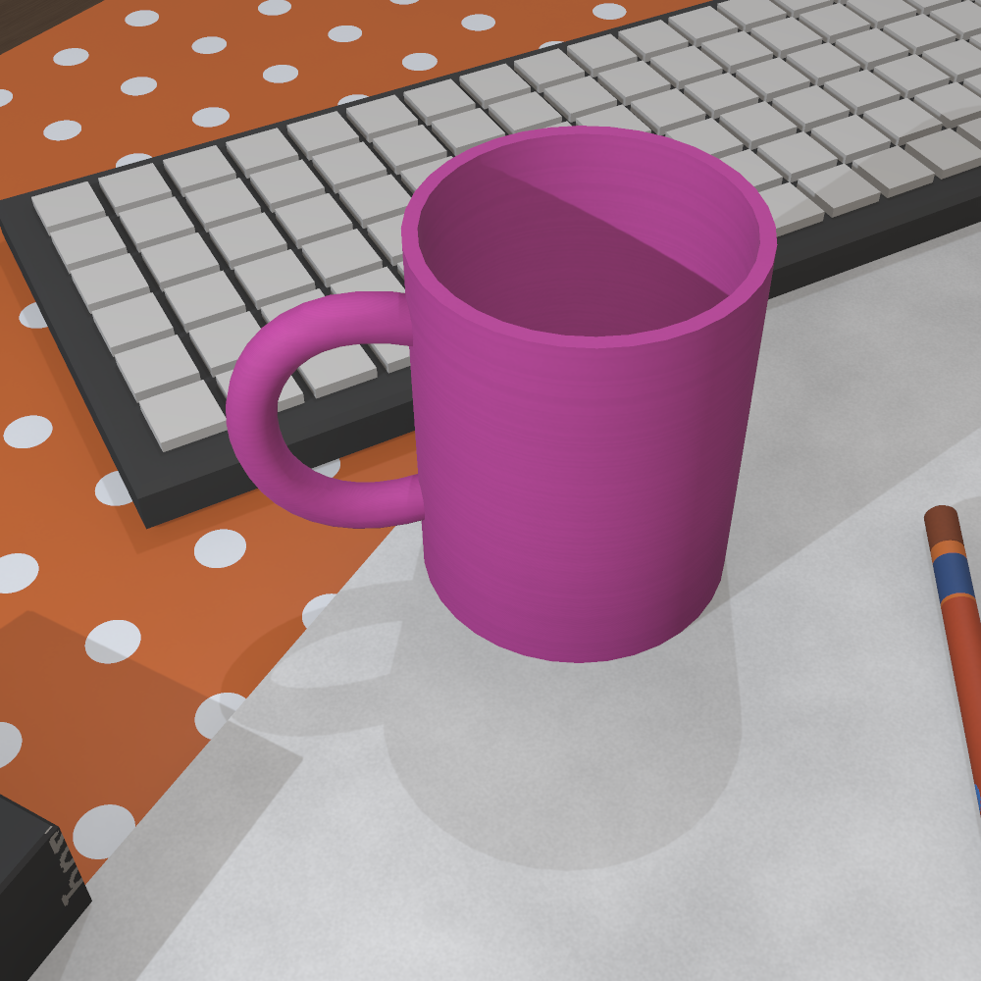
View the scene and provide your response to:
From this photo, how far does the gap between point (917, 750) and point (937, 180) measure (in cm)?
18.5

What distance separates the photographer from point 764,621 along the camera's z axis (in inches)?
11.79

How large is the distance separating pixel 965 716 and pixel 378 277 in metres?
0.179

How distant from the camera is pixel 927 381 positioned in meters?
0.352

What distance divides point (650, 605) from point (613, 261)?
0.073 meters

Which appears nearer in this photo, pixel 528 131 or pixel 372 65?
pixel 528 131

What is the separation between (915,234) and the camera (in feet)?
1.273

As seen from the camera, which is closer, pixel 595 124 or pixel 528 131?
pixel 528 131

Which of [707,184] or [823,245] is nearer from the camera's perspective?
[707,184]

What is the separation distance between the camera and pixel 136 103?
1.485ft

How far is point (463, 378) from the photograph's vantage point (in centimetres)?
24.7

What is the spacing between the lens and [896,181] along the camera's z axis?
0.387 metres

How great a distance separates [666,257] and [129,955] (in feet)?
0.557

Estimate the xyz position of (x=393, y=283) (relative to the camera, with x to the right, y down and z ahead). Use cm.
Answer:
(-2.5, -5.3, 35.8)

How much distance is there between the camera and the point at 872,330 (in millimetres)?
366

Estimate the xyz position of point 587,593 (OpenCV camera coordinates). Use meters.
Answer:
(0.019, 0.020, 0.276)

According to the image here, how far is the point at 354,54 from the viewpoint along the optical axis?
0.473 meters
